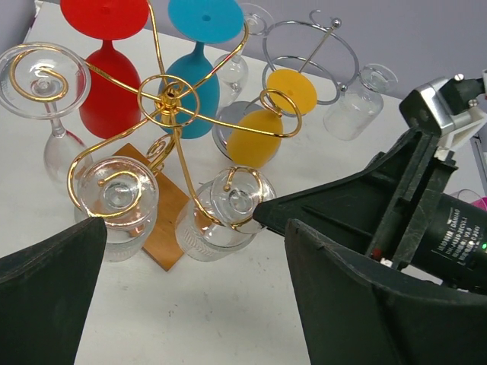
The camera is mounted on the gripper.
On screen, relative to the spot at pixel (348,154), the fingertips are lower.
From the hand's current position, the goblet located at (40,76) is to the left.
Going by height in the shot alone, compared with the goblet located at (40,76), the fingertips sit lower.
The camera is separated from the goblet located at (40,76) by 25 centimeters.
